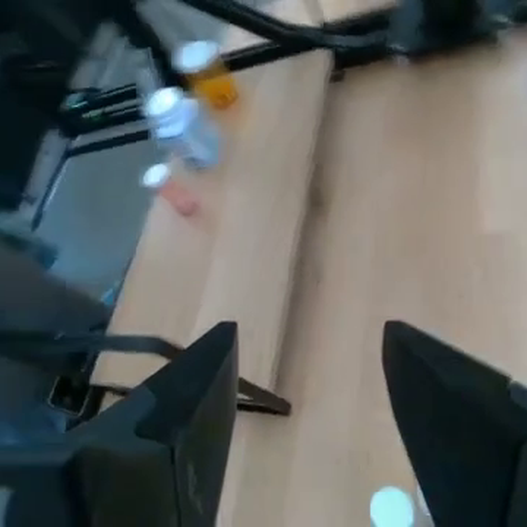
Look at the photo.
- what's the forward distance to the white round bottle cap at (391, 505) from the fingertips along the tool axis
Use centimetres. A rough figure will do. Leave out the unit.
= 12
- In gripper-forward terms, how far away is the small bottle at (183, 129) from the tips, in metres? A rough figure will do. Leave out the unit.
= 0.42
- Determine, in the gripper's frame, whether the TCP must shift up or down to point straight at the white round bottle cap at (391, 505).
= down
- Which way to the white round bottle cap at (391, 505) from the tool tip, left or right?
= right
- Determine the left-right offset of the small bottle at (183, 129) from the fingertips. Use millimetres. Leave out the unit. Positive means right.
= -108
